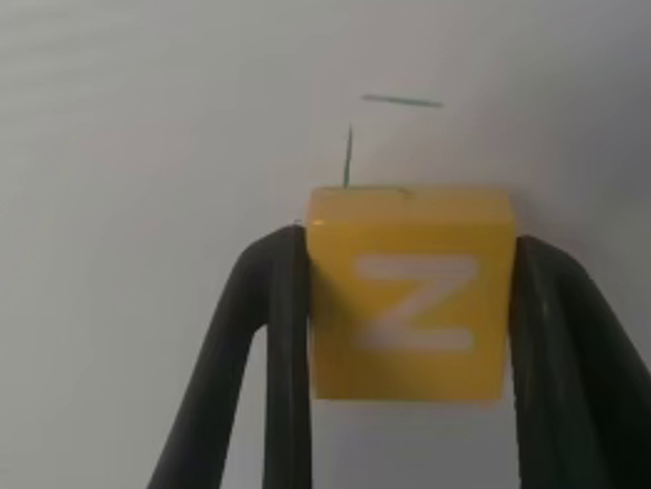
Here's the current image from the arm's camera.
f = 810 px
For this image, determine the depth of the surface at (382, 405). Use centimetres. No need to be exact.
Approx. 15 cm
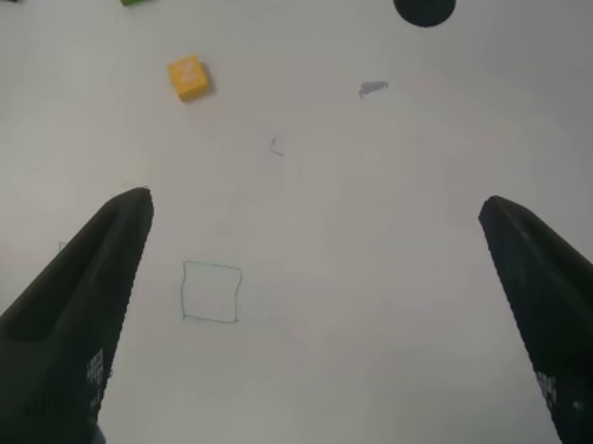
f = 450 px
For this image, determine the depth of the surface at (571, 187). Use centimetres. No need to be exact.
Approx. 41 cm
